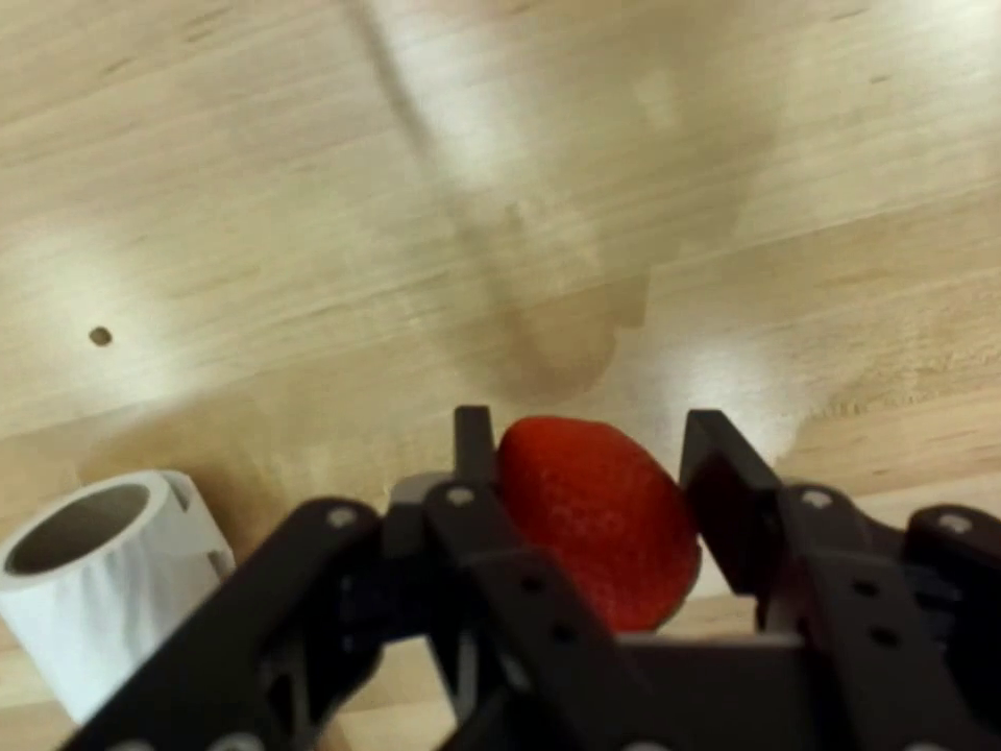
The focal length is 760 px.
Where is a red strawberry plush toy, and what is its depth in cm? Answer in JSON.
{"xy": [591, 497], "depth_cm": 14.7}
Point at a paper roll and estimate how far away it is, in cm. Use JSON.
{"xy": [114, 561], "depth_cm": 20.2}
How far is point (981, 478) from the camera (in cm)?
20.6
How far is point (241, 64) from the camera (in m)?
0.184
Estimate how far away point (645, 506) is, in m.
0.149
